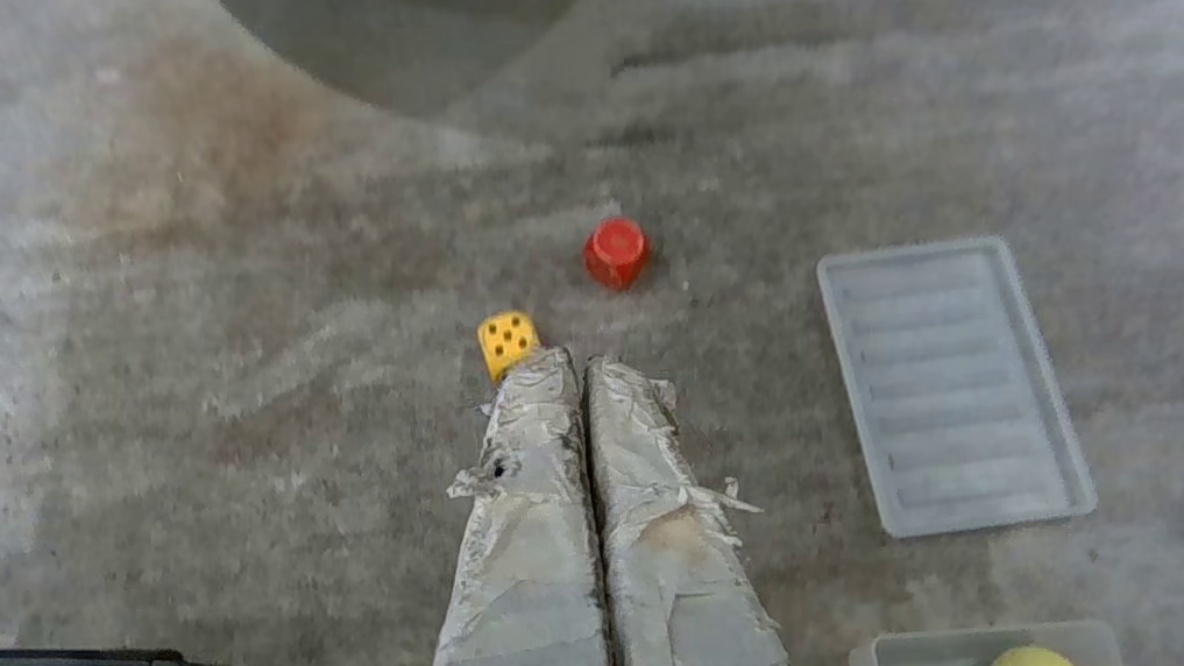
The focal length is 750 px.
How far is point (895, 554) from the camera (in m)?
0.643
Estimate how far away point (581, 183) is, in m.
0.768
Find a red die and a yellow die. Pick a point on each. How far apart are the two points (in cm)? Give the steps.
Red die: at (616, 252), depth ≈ 68.9 cm
Yellow die: at (507, 340), depth ≈ 66.8 cm
Gap in the image plane ≈ 13.1 cm
Depth gap = 68.9 − 66.8 = 2.1 cm
Straight-line distance = √(gap in the image plane² + depth gap²) = √(13.1² + 2.1²) = 13.3 cm
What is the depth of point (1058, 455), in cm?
65.8
